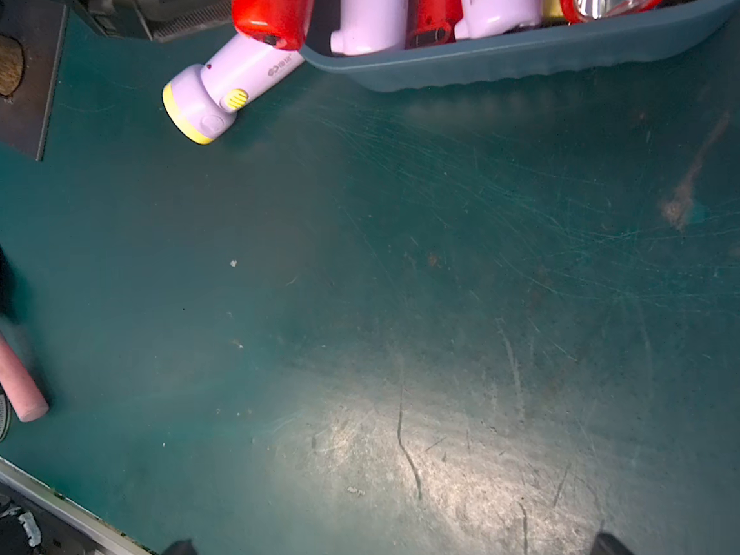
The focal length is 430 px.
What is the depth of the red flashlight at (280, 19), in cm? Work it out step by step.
Actual size ≈ 3.8 cm
Edges: (240, 32), (311, 10)
Apparent size = √((311 - 240)² + (32 - 10)²) = 74 px
Distance from the camera = focal length × actual size / apparent size = 430 × 3.8 / 74 = 22.1 cm
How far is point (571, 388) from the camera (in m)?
0.254
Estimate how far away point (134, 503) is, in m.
0.410
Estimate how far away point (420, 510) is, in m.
0.295
